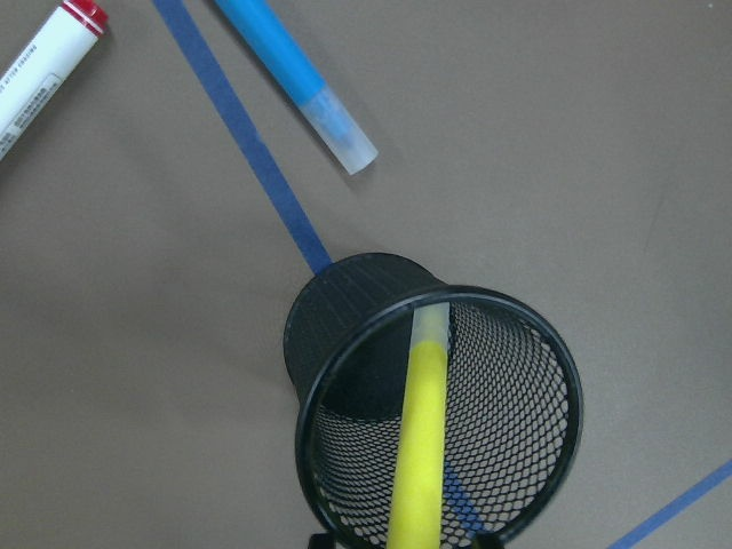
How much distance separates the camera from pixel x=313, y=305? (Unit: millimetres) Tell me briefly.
Relative to the camera, pixel x=313, y=305 sits at a depth of 214 mm.
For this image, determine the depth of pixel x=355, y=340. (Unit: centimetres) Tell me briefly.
In this image, the depth of pixel x=355, y=340 is roughly 15.1 cm.
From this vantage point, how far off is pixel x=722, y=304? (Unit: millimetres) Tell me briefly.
Pixel x=722, y=304 lies at roughly 288 mm from the camera.
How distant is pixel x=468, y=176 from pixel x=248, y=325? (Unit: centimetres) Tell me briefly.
Going straight from pixel x=248, y=325 to pixel x=468, y=176 covers 12.0 cm.
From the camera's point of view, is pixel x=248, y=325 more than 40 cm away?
nope
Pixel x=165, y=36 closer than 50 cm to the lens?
yep
